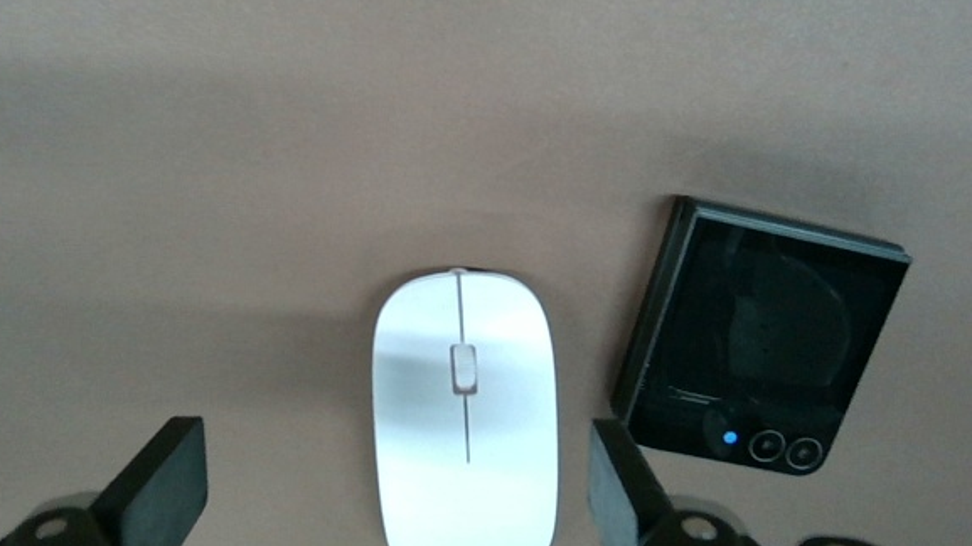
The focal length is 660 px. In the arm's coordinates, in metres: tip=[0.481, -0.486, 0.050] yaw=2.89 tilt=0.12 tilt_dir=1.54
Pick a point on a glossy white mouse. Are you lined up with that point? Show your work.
Glossy white mouse: pixel (464, 418)
Going straight down, the gripper lands at: (401, 392)
Offset right in the image ≈ 0.018 m
Offset up in the image ≈ -0.008 m
Image right, in the arm's axes = (cos(yaw), sin(yaw)) = (cos(2.89), sin(2.89)) = (-0.969, 0.249)
Image up, in the arm's axes = (-sin(yaw), cos(yaw)) = (-0.249, -0.969)
Move = offset right · image right + offset up · image up = 0.018 · (-0.969, 0.249) + (-0.008) · (-0.249, -0.969) = (-0.015, 0.012) m
Goal = tip + move = (0.481, -0.486) + (-0.015, 0.012) = (0.466, -0.474) m
Length of the move = √((-0.015)² + 0.012²) = 0.019 m
Lined up (within 0.02 m)? 0.019 < 0.02, so yes
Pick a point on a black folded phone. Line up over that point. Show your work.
Black folded phone: pixel (762, 337)
Going straight down, the gripper lands at: (401, 392)
Offset right in the image ≈ 0.112 m
Offset up in the image ≈ 0.012 m
Image right, in the arm's axes = (cos(yaw), sin(yaw)) = (cos(2.89), sin(2.89)) = (-0.969, 0.249)
Image up, in the arm's axes = (-sin(yaw), cos(yaw)) = (-0.249, -0.969)
Move = offset right · image right + offset up · image up = 0.112 · (-0.969, 0.249) + 0.012 · (-0.249, -0.969) = (-0.112, 0.016) m
Goal = tip + move = (0.481, -0.486) + (-0.112, 0.016) = (0.369, -0.470) m
Length of the move = √((-0.112)² + 0.016²) = 0.113 m
Lined up before the move (within 0.02 m)? 0.113 ≥ 0.02, so no
